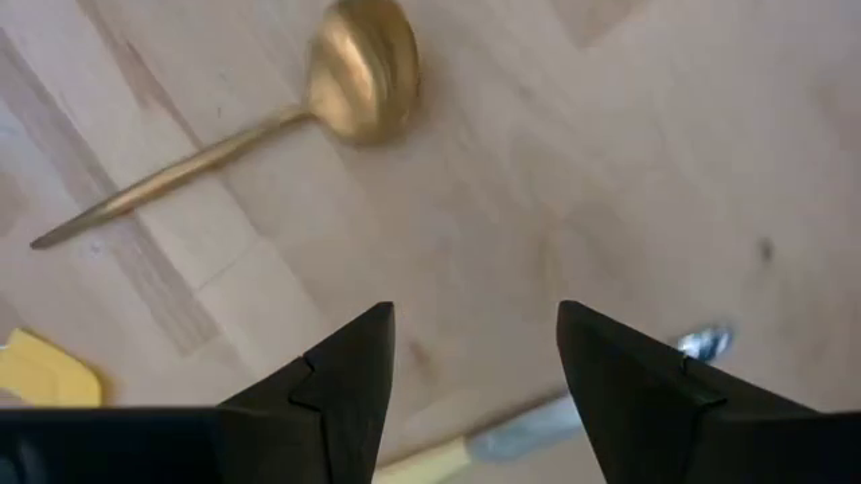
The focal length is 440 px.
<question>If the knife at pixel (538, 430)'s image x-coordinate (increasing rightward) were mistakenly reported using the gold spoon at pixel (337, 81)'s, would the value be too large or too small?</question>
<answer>too small</answer>
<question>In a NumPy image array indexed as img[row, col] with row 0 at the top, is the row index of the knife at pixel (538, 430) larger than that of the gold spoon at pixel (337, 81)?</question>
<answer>yes</answer>
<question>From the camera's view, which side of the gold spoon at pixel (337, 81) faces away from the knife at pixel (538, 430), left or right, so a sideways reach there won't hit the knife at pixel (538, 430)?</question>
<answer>left</answer>
